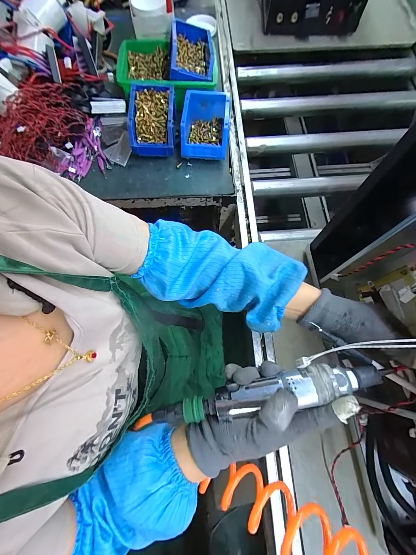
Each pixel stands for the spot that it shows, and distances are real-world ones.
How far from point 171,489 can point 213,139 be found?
660 millimetres

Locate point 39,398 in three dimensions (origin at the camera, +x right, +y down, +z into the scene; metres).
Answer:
(-0.137, 0.098, 0.188)

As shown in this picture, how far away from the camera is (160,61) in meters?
0.619

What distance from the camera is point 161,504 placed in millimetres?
240

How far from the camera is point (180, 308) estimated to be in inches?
21.98

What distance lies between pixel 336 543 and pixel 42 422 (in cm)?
28.7

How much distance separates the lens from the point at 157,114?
1.815 feet

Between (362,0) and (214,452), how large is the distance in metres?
1.247

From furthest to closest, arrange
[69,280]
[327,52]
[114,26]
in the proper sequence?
[327,52] → [114,26] → [69,280]

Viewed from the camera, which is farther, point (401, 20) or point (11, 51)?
point (401, 20)

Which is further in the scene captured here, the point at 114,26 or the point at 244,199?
the point at 114,26

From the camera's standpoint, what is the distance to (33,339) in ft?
0.625

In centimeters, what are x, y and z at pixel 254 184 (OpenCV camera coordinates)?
(12.2, -24.3, 60.7)

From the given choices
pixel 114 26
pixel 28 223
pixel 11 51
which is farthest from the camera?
pixel 114 26

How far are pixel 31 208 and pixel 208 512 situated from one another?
128.1 centimetres

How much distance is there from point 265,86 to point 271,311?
886 millimetres

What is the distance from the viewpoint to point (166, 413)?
0.866 feet

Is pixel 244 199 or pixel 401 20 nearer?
pixel 244 199

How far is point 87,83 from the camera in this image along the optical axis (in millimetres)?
616

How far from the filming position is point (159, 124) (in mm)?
545

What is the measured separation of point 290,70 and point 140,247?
892mm

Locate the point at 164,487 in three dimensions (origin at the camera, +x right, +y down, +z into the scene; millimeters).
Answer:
(-46, 223, 247)

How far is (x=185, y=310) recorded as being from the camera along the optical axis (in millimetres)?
565
